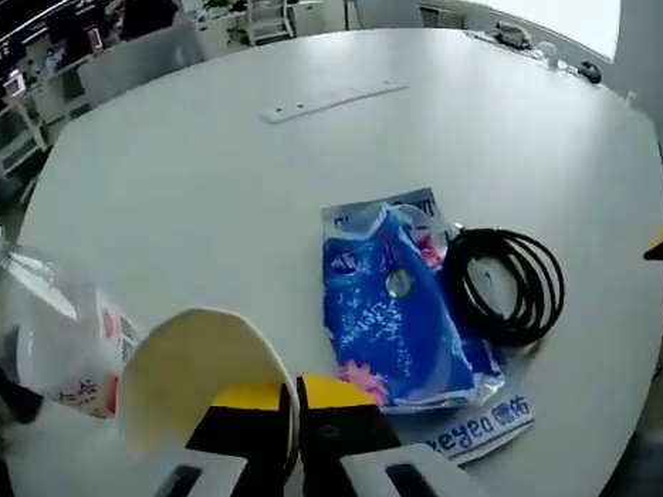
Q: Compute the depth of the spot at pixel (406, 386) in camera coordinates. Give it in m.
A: 0.149 m
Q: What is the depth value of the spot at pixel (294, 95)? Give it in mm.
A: 468 mm
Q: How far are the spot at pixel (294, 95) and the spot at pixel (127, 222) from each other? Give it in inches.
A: 13.6 in
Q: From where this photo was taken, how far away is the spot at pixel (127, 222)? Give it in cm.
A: 27.7 cm
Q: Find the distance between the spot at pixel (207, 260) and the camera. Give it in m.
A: 0.243 m
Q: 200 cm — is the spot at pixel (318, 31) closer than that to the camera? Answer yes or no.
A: no
